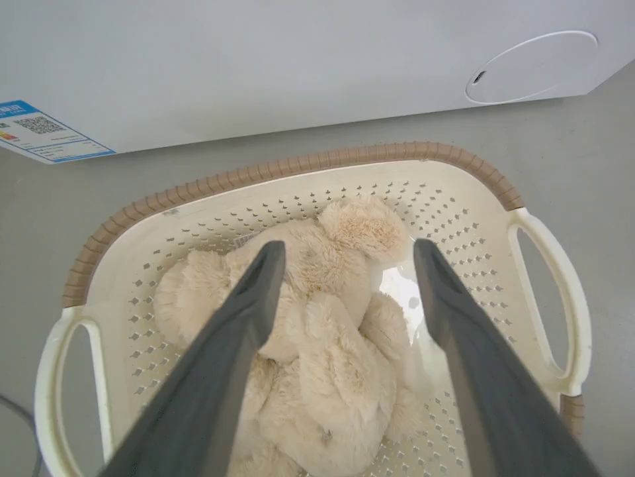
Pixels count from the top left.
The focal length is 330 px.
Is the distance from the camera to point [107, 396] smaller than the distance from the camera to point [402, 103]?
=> Yes
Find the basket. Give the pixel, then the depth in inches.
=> [306, 163], 8.4 in
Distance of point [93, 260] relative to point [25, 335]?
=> 10.1 in
